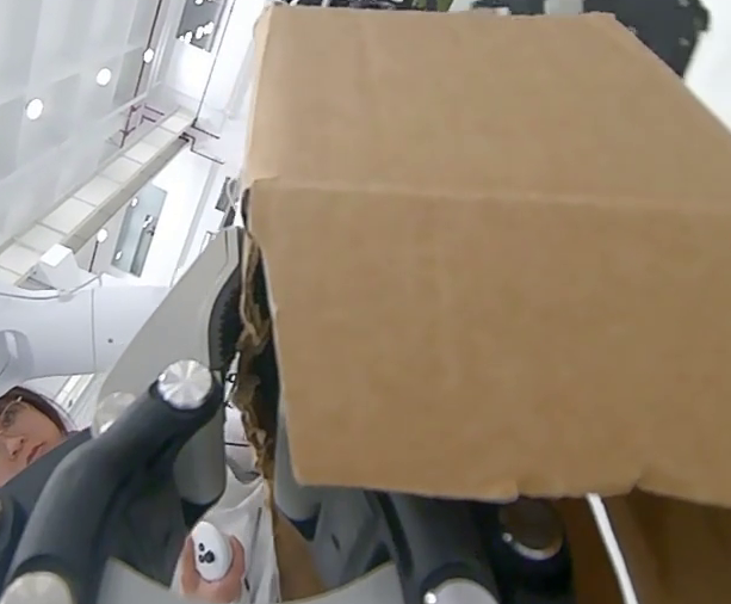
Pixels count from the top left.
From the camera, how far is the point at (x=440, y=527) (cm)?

approximately 7.0 centimeters

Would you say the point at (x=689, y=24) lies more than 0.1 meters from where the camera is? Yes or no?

yes

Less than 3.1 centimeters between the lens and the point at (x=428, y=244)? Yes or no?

no

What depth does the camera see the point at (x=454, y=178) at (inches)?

approximately 2.9 inches

